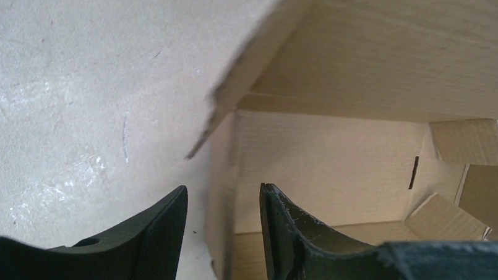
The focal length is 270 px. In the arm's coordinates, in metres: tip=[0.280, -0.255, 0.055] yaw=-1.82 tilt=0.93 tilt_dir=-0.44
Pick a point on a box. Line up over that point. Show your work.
Box: pixel (352, 120)
Going straight down, the gripper lands at: (220, 184)
Gap right in the picture: about 0.115 m
Gap up in the picture: about 0.049 m
Picture right, in the arm's axes = (cos(yaw), sin(yaw)) = (cos(-1.82), sin(-1.82)) = (-0.247, -0.969)
Picture up, in the arm's axes = (-sin(yaw), cos(yaw)) = (0.969, -0.247)
Move = gap right * picture right + gap up * picture up = 0.115 * (-0.247, -0.969) + 0.049 * (0.969, -0.247) = (0.019, -0.124) m
Goal = tip + move = (0.280, -0.255) + (0.019, -0.124) = (0.299, -0.379) m
Length of the move = sqrt(0.019^2 + (-0.124)^2) = 0.125 m
Lined up before the move (within 0.02 m)? 0.125 >= 0.02, so no
